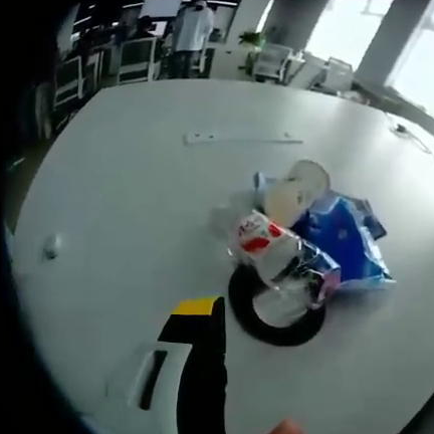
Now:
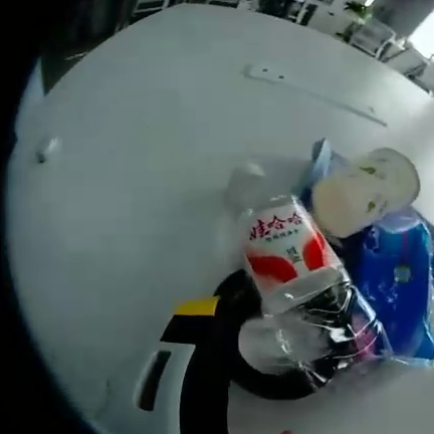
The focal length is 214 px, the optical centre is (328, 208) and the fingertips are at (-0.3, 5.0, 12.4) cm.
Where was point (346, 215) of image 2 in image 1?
[287, 211]
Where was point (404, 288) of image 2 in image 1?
[346, 242]
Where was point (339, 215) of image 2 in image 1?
[283, 212]
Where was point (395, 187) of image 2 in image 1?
[310, 182]
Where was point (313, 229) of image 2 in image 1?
[270, 222]
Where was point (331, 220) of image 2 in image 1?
[279, 217]
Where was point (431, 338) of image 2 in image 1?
[377, 263]
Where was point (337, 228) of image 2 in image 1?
[284, 221]
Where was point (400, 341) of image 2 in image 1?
[354, 271]
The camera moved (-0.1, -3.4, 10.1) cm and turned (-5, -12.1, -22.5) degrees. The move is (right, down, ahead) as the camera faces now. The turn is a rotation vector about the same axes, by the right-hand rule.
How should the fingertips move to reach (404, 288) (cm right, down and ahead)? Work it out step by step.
Same point in image 1: (346, 242)
Lens distortion: too large to triangulate
Depth by eye: about 17.5 cm
Right of the camera: about 6.9 cm
Down from the camera: about 7.3 cm
Offset = (right, down, depth) - fingertips = (6.9, 7.3, 17.5) - (-0.3, 5.0, 12.4) = (7.2, 2.3, 5.1) cm
If I closed now, would that point be between the fingertips? no
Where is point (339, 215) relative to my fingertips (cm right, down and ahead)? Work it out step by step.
Same point in image 1: (283, 212)
Lens distortion: small
Corrected for the turn = (283, 212) rotated by (5, 12.1, 22.5) degrees = (333, 185)
Disparity in y = 185 - 215 = -30 px
Pixels from centre = 185 - 208 = -23 px
Depth = (focal length * move down - pixels from centre * move ahead) / disparity = (214 * (-3.4) - (-23) * 10.1) / (-30) = (-727.6 - (-232.3)) / (-30) = -495.3 / (-30) = 16.5 cm
Right of the camera = (x - centre x) * depth / focal length = (339 - 328) * 16.5 / 214 = 0.8 cm
Down from the camera = (y - centre y) * depth / focal length = (215 - 208) * 16.5 / 214 = 0.5 cm
Offset = (right, down, depth) - fingertips = (0.8, 0.5, 16.5) - (-0.3, 5.0, 12.4) = (1.1, -4.5, 4.1) cm
If I closed now, would that point be between the fingertips? no
